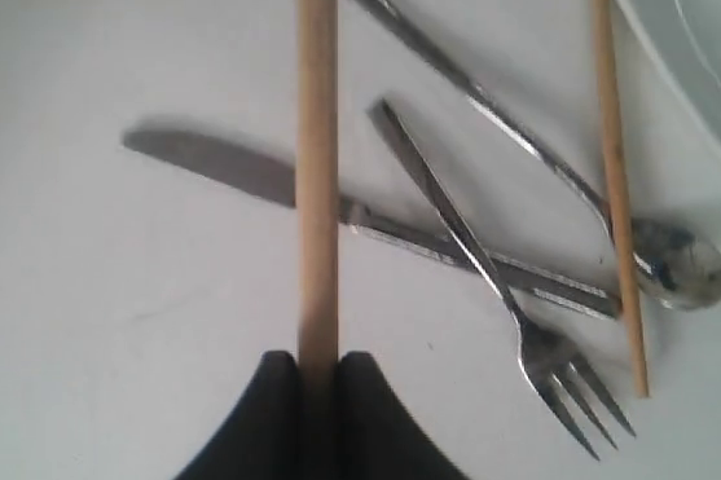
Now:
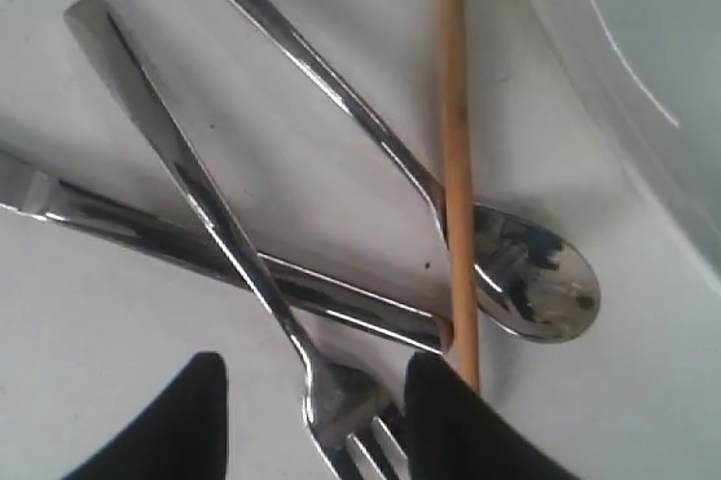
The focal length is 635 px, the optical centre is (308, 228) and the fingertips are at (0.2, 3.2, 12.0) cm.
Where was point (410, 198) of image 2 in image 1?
[585, 213]
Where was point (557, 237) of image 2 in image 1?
[694, 235]
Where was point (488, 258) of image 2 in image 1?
[643, 250]
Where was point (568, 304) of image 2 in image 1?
[703, 281]
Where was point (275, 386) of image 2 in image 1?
[498, 340]
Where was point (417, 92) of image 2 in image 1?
[586, 141]
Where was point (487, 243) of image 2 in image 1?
[641, 241]
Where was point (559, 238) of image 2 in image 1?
[696, 236]
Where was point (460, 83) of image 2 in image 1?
[616, 130]
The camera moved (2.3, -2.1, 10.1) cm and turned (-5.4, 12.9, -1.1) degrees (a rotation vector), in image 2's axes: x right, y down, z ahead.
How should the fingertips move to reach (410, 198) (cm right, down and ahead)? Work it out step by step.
In image 1: (585, 213)
Lens distortion: small
With the camera's turn undone = (585, 213) rotated by (5.4, -12.9, 1.1) degrees = (429, 159)
Disparity in y = 159 − 198 = -39 px
Pixels from centre = 159 − 228 = -69 px
Depth = (focal length × move down − pixels from centre × move ahead) / disparity = (635 × (-2.1) − (-69) × 10.1) / (-39) = (-1333.5 − (-696.9)) / (-39) = -636.6 / (-39) = 16.3 cm
Right of the camera = (x − centre x) × depth / focal length = (410 − 308) × 16.3 / 635 = 2.6 cm
Down from the camera = (y − centre y) × depth / focal length = (198 − 228) × 16.3 / 635 = -0.8 cm
Offset = (right, down, depth) − fingertips = (2.6, -0.8, 16.3) − (0.2, 3.2, 12.0) = (2.4, -4.0, 4.3) cm
Between the fingers? no
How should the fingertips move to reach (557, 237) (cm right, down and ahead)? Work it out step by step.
In image 1: (694, 235)
Lens distortion: small
With the camera's turn undone = (694, 235) rotated by (5.4, -12.9, 1.1) degrees = (520, 183)
Disparity in y = 183 − 237 = -54 px
Pixels from centre = 183 − 228 = -45 px
Depth = (focal length × move down − pixels from centre × move ahead) / disparity = (635 × (-2.1) − (-45) × 10.1) / (-54) = (-1333.5 − (-454.5)) / (-54) = -879 / (-54) = 16.3 cm
Right of the camera = (x − centre x) × depth / focal length = (557 − 308) × 16.3 / 635 = 6.4 cm
Down from the camera = (y − centre y) × depth / focal length = (237 − 228) × 16.3 / 635 = 0.2 cm
Offset = (right, down, depth) − fingertips = (6.4, 0.2, 16.3) − (0.2, 3.2, 12.0) = (6.2, -3.0, 4.3) cm
Between the fingers? no
